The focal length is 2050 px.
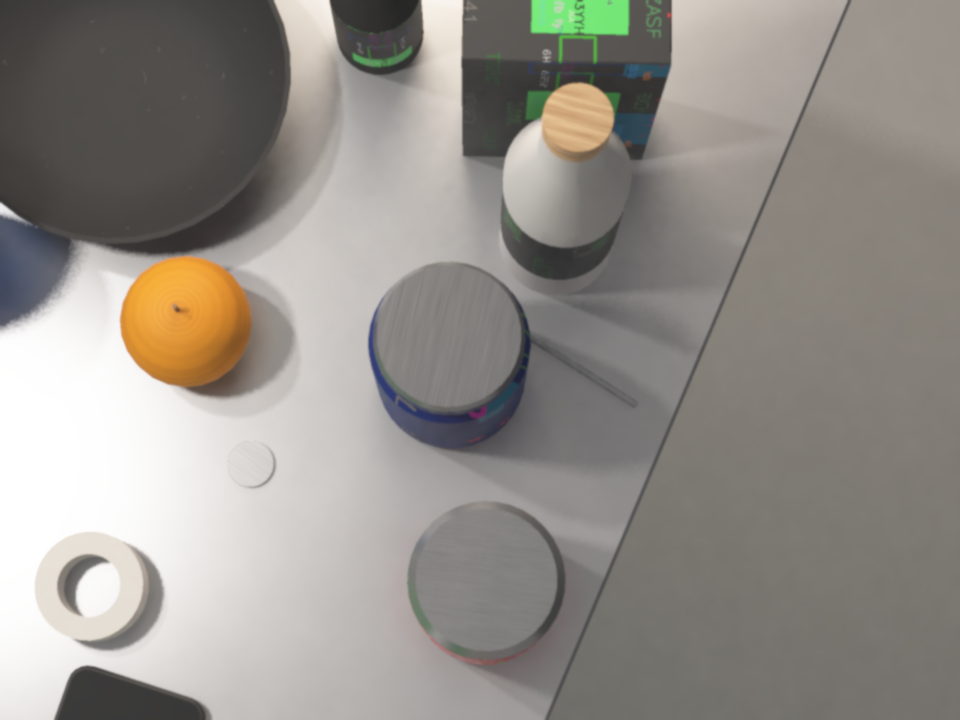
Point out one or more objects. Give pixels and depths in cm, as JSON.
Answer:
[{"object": "bottle", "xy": [564, 193], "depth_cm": 92.1}]

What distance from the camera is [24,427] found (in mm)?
1075

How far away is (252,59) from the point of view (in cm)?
109.0

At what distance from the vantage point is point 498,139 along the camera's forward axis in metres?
1.066

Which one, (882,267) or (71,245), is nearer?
(71,245)

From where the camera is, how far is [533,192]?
3.061 feet

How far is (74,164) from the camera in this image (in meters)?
1.094

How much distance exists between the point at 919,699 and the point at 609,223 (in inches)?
39.42

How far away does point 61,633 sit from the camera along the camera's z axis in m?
1.038

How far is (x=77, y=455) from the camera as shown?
107.2 cm

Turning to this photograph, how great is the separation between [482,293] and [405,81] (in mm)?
190

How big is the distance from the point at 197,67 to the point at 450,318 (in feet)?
0.790

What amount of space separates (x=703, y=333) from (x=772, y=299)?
2.687 feet

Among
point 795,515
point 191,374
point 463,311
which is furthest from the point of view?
point 795,515

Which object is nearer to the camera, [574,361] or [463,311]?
[463,311]

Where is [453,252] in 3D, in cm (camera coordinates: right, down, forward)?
(-1.4, -5.7, 109.2)

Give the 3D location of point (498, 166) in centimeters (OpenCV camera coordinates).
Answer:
(1.0, -10.4, 110.0)

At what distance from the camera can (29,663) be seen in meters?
1.054
